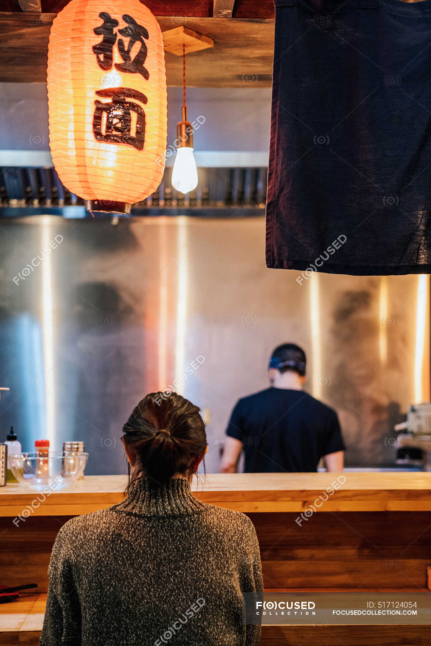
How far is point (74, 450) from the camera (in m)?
2.363
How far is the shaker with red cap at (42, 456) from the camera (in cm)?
226.0
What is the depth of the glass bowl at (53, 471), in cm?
225.2
